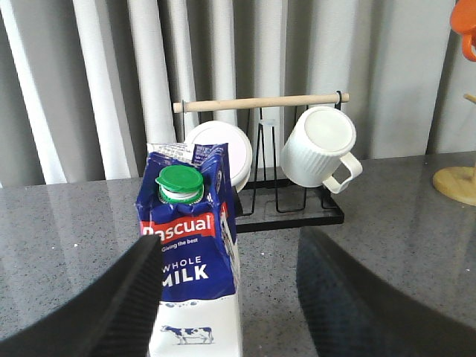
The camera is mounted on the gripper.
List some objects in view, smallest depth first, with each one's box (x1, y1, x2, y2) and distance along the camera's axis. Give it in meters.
blue and white milk carton: [136, 144, 242, 357], 0.263 m
white mug: [184, 120, 252, 192], 0.435 m
white mug: [280, 106, 362, 193], 0.450 m
orange mug: [450, 0, 476, 62], 0.483 m
black wire dish rack: [173, 91, 349, 233], 0.585 m
wooden mug stand: [433, 94, 476, 206], 0.605 m
white curtain: [0, 0, 476, 187], 0.651 m

